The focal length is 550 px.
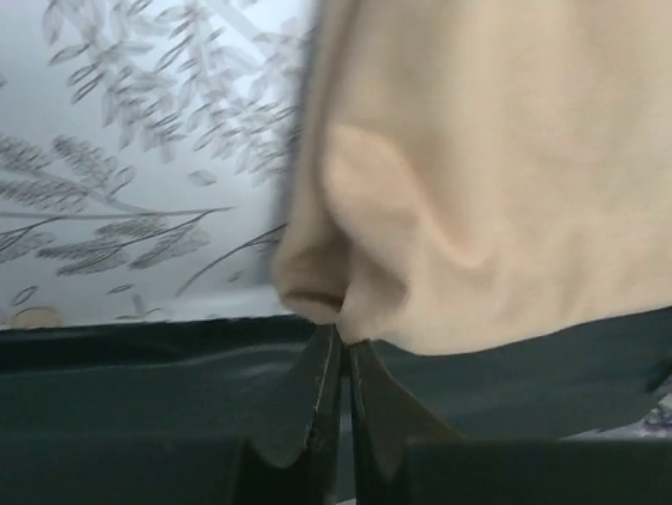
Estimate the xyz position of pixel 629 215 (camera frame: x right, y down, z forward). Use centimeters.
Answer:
(10.9, -1.4, 20.2)

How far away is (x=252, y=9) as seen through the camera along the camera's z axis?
111 mm

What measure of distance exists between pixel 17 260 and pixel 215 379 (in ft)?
0.245

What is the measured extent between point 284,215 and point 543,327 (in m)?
0.116

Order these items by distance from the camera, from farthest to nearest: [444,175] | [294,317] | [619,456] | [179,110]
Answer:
[294,317] > [444,175] > [179,110] > [619,456]

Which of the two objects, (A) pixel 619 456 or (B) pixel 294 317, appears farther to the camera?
(B) pixel 294 317

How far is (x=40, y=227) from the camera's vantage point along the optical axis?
4.74 inches

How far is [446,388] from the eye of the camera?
0.825ft

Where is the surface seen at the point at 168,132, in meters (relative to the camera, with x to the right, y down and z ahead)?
(-0.036, -0.026, 0.120)

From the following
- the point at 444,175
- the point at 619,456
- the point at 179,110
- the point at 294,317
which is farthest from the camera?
the point at 294,317

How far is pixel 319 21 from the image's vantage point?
0.390ft

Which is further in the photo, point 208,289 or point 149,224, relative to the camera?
point 208,289

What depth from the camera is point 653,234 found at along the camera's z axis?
214mm

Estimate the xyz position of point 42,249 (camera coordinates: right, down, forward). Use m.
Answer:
(-0.066, -0.001, 0.124)

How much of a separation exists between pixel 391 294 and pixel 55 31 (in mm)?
89

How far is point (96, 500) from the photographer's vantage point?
31mm

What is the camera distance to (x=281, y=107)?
0.128m

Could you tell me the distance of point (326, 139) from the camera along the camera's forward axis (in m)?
0.130

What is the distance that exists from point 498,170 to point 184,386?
116 millimetres

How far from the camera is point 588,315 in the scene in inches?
8.71

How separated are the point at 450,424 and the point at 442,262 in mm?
155

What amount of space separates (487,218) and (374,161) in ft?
0.144

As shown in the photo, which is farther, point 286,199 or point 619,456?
point 286,199
